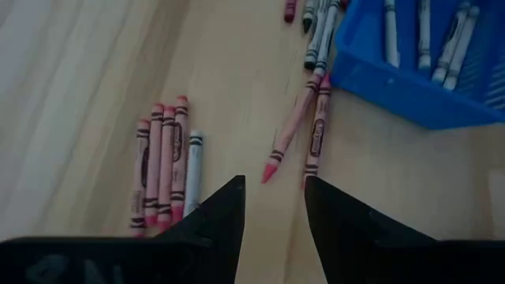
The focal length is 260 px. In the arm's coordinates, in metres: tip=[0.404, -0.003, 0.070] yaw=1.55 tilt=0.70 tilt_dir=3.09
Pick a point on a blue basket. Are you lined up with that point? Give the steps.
Blue basket: pixel (400, 89)
Where the gripper would land if lowered vertically: (267, 206)
Gap right in the image ≈ 0.082 m
Gap up in the image ≈ 0.066 m
Image right, in the arm's axes = (cos(yaw), sin(yaw)) = (cos(1.55), sin(1.55)) = (0.021, 1.000)
Image up, in the arm's axes = (-sin(yaw), cos(yaw)) = (-1.000, 0.021)
Move = gap right × image right + gap up × image up = 0.082 × (0.021, 1.000) + 0.066 × (-1.000, 0.021) = (-0.064, 0.083) m
New position = tip + move = (0.404, -0.003) + (-0.064, 0.083) = (0.340, 0.080) m
Distance to move = √((-0.064)² + 0.083²) = 0.105 m
Lined up (within 0.02 m)? 0.105 ≥ 0.02, so no
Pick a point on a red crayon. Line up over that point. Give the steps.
Red crayon: pixel (156, 111)
Where the gripper would land if lowered vertically: (267, 206)
Gap right in the image ≈ -0.079 m
Gap up in the image ≈ 0.066 m
Image right, in the arm's axes = (cos(yaw), sin(yaw)) = (cos(1.55), sin(1.55)) = (0.021, 1.000)
Image up, in the arm's axes = (-sin(yaw), cos(yaw)) = (-1.000, 0.021)
Move = gap right × image right + gap up × image up = -0.079 × (0.021, 1.000) + 0.066 × (-1.000, 0.021) = (-0.068, -0.078) m
New position = tip + move = (0.404, -0.003) + (-0.068, -0.078) = (0.336, -0.081) m
Distance to move = √((-0.068)² + (-0.078)²) = 0.103 m
Lined up to begin with (within 0.02 m)? 0.103 ≥ 0.02, so no
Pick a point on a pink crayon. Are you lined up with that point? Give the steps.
Pink crayon: pixel (292, 125)
Where the gripper would land if lowered vertically: (267, 206)
Gap right in the image ≈ 0.019 m
Gap up in the image ≈ 0.056 m
Image right, in the arm's axes = (cos(yaw), sin(yaw)) = (cos(1.55), sin(1.55)) = (0.021, 1.000)
Image up, in the arm's axes = (-sin(yaw), cos(yaw)) = (-1.000, 0.021)
Move = gap right × image right + gap up × image up = 0.019 × (0.021, 1.000) + 0.056 × (-1.000, 0.021) = (-0.056, 0.020) m
New position = tip + move = (0.404, -0.003) + (-0.056, 0.020) = (0.348, 0.017) m
Distance to move = √((-0.056)² + 0.020²) = 0.059 m
Lined up (within 0.02 m)? 0.059 ≥ 0.02, so no
